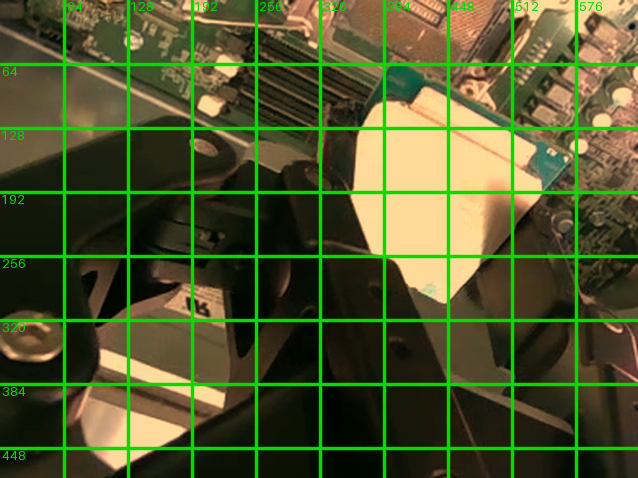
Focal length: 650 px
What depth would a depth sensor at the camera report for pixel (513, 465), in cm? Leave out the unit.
8.2
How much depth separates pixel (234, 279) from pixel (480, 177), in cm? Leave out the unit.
3.2
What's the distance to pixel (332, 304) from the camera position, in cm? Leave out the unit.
8.5
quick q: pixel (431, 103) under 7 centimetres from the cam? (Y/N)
N.
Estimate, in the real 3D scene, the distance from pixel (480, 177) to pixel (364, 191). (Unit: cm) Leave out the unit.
2.7
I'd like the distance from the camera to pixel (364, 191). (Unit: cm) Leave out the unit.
15.0
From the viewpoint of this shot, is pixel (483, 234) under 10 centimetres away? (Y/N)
N.
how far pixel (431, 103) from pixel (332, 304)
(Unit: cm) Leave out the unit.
7.0
